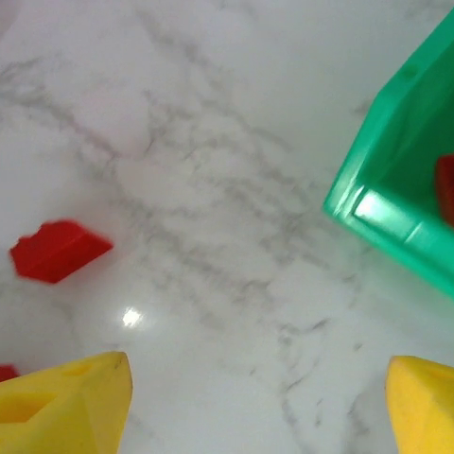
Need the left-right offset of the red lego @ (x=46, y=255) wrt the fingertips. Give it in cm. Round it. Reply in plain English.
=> The arm's lateral step to align the jaws with the red lego @ (x=46, y=255) is 12 centimeters to the left.
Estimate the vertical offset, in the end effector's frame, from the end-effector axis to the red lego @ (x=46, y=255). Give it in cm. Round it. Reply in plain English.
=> The gripper's vertical error to the red lego @ (x=46, y=255), expressed in its own frame, is 3 centimeters down.
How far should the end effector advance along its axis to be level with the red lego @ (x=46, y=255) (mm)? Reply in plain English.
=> Along the gripper's pointing direction, the red lego @ (x=46, y=255) lies ahead of the fingertips by 116 millimeters.
